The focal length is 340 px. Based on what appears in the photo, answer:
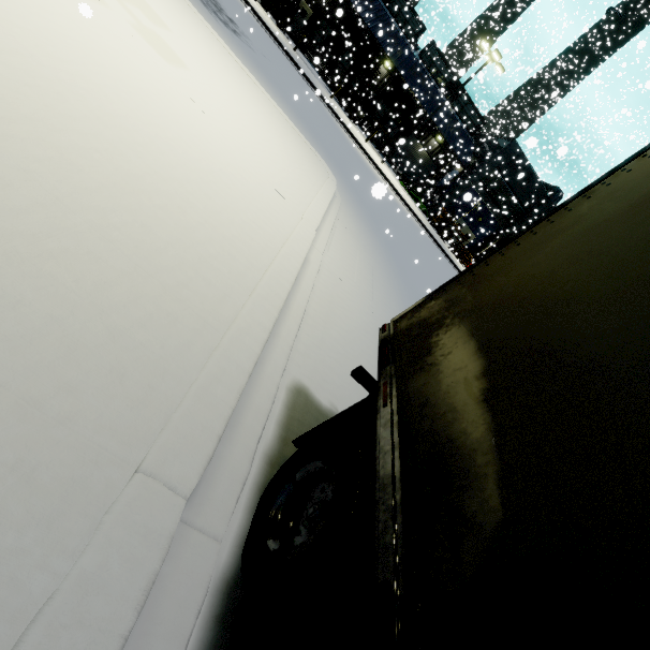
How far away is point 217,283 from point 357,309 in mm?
3503

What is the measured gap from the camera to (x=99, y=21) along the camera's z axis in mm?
4405

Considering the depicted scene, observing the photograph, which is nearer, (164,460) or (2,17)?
(164,460)

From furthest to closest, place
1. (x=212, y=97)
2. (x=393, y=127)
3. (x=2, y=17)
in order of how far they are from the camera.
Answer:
(x=393, y=127) → (x=212, y=97) → (x=2, y=17)

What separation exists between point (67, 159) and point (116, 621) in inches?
119

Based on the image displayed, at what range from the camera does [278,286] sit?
392cm

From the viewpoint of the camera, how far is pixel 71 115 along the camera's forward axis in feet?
9.81

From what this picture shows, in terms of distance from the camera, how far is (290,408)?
339cm

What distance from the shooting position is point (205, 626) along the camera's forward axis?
6.06 feet

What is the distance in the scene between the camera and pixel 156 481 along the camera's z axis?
5.93 feet

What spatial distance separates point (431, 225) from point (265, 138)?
86.8 feet

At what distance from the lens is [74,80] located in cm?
331

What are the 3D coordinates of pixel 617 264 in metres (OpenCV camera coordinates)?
(1.45, -0.30, 1.71)

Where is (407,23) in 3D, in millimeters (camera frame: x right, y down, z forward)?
(8813, -32509, 37449)

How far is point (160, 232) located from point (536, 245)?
9.71 ft

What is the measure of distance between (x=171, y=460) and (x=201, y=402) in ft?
1.44

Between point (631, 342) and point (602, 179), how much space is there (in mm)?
1539

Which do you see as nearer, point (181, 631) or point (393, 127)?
point (181, 631)

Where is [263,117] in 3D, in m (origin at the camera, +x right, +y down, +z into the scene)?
(-1.42, -4.74, 7.91)

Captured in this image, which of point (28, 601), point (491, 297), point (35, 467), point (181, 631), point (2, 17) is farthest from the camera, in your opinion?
point (2, 17)

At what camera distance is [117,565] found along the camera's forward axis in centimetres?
149

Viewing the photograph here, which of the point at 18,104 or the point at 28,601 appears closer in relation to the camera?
the point at 28,601

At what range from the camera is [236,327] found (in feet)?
9.78
